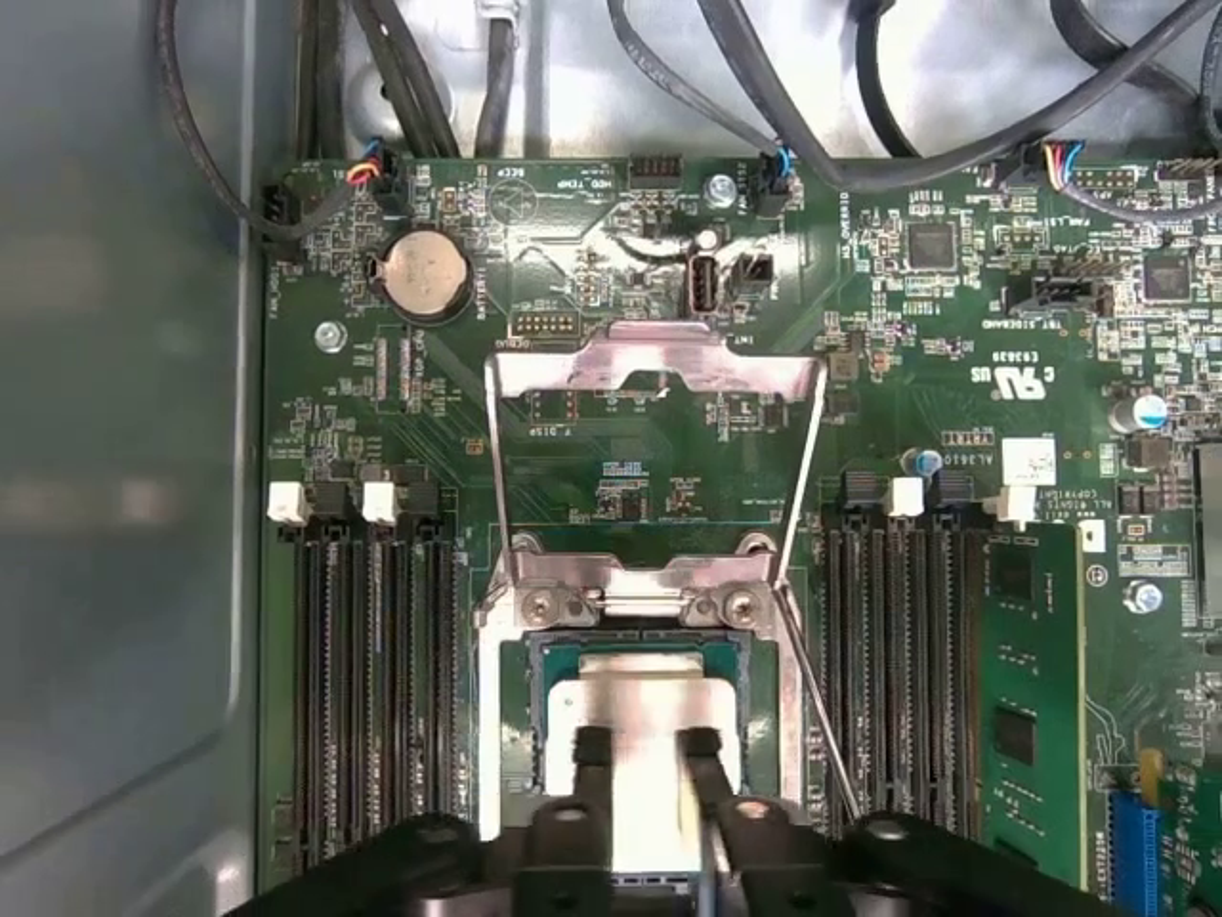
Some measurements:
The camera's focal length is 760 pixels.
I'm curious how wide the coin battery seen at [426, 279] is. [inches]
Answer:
0.9 in
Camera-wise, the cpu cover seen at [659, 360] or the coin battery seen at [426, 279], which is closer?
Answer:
the cpu cover
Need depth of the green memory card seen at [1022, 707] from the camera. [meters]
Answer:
0.158 m
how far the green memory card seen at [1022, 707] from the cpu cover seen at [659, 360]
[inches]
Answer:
4.2 in
